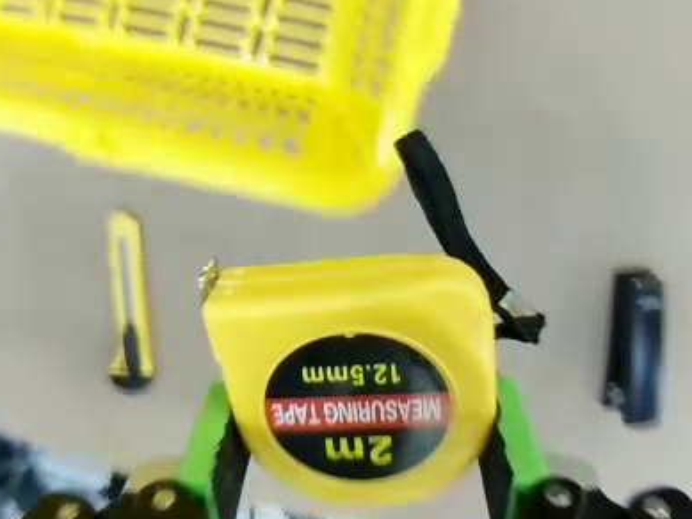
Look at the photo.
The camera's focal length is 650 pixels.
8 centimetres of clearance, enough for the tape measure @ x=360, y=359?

Yes

